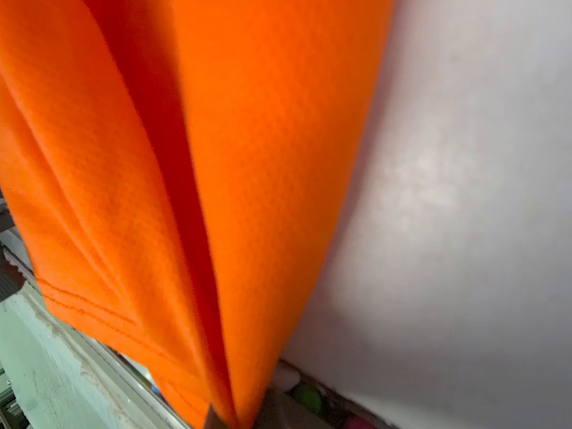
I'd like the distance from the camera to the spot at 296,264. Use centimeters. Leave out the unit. 7
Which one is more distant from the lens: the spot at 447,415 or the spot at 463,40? spot at 447,415
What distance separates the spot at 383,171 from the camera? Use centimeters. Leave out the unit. 6
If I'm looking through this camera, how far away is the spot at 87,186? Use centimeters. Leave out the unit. 7
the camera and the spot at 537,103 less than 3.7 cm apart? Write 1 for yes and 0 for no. 0
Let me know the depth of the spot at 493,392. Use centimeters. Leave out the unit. 7
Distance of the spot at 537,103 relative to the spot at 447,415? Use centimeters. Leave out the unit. 6
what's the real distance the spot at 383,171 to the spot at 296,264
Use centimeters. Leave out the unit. 2
